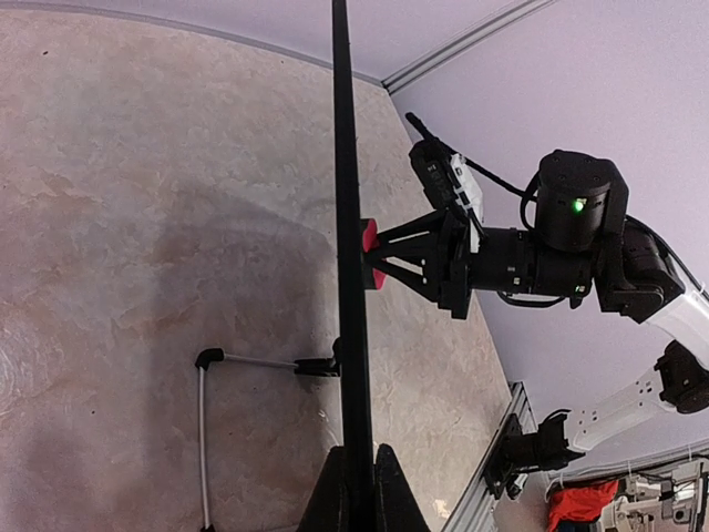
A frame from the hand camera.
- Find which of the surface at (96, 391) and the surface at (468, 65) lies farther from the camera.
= surface at (468, 65)
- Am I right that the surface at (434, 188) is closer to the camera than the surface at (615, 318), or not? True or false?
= True
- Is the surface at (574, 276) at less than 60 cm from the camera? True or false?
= True
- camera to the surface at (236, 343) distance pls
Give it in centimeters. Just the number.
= 32
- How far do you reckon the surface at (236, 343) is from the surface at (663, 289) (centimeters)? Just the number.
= 36
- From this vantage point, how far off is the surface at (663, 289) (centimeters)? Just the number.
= 26
